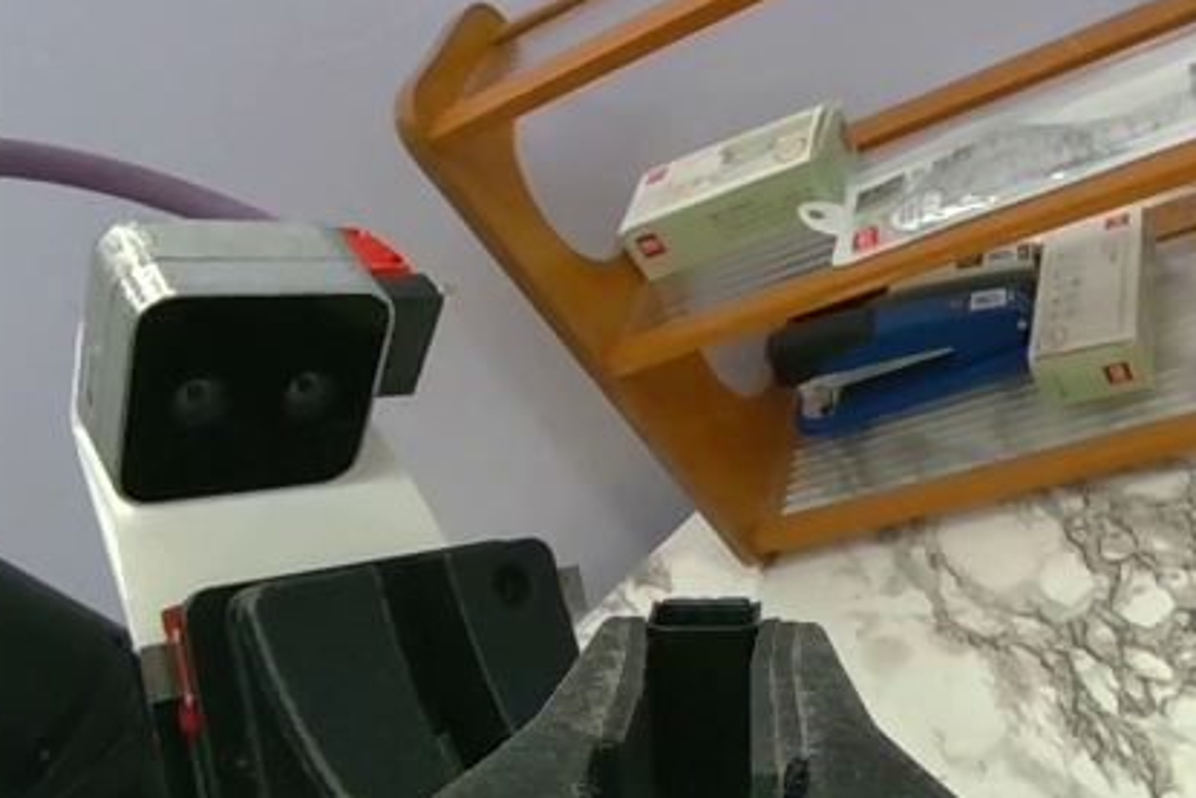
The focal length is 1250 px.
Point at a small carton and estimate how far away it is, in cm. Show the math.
Position in the image: (716, 203)
Opposite edges: (621, 238), (850, 153)
Apparent span = sqrt((850 - 621)**2 + (238 - 153)**2) = 244 px
Real span ~ 12.0 cm
Distance from the camera = focal length * real span / apparent span = 1250 * 12.0 / 244 = 61.5 cm
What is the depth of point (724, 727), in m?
0.142
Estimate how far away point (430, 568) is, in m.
0.206
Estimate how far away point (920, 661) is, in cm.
58.7
